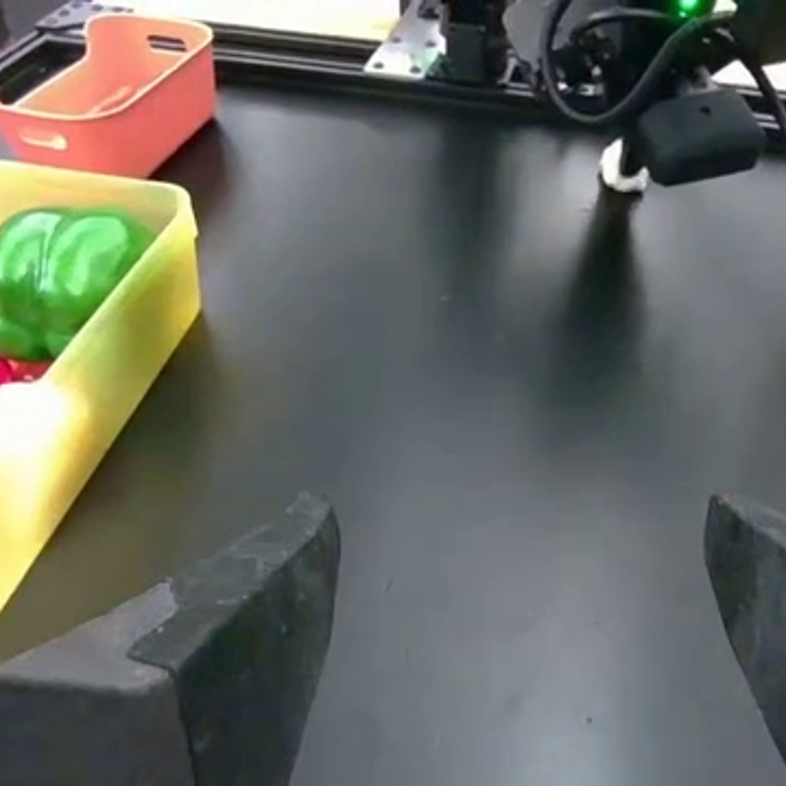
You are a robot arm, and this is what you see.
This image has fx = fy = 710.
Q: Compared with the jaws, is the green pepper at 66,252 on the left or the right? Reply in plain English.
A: The side of the gripper that the green pepper at 66,252 is on is the left.
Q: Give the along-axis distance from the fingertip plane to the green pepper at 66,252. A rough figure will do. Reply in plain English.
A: The axial distance from the jaws to the green pepper at 66,252 is 22 centimeters.
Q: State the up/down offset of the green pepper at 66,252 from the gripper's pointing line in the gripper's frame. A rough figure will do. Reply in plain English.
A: The up/down offset of the green pepper at 66,252 from the tool axis, in the gripper's frame, is 1 centimeter up.
